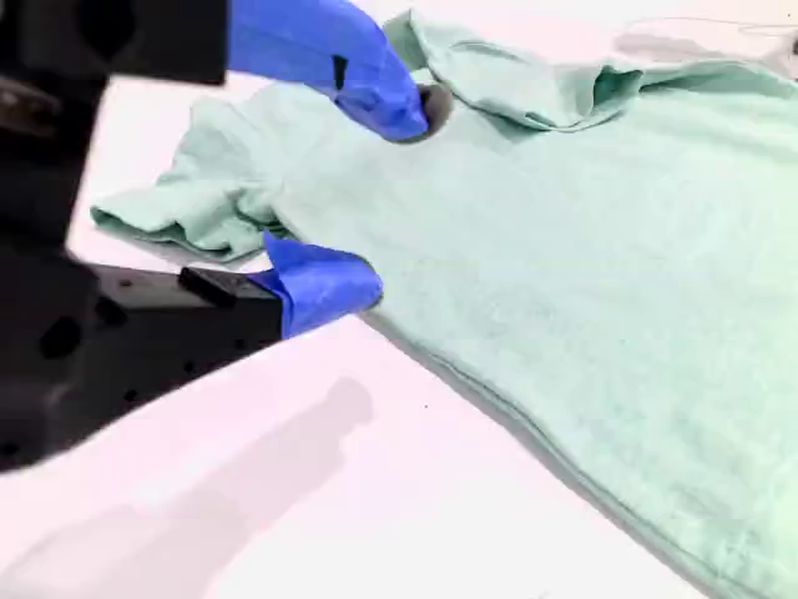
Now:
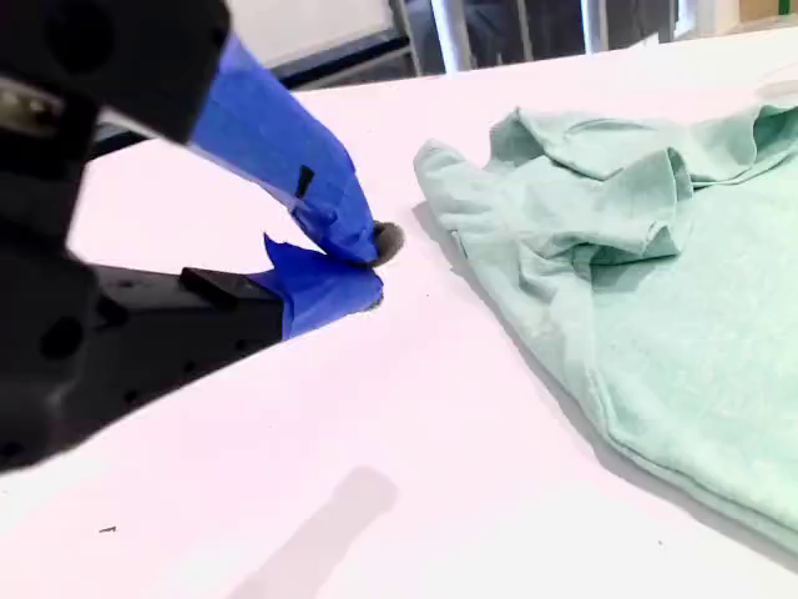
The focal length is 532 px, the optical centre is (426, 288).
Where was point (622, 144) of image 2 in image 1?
[495, 72]
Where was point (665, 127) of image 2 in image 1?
[534, 62]
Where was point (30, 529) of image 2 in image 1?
out of view
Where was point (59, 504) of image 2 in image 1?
out of view
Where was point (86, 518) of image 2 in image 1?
out of view
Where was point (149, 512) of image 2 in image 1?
out of view
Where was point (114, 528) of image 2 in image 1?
out of view
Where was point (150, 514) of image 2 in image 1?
out of view
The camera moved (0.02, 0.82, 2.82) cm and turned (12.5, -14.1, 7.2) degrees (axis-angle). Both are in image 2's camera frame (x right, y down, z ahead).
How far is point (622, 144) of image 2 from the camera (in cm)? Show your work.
Match in image 1: (495, 72)
Lens distortion: too large to triangulate
Depth ~ 28.7 cm
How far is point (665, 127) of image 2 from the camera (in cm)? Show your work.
Match in image 1: (534, 62)
Lens distortion: too large to triangulate
Depth ~ 29.0 cm
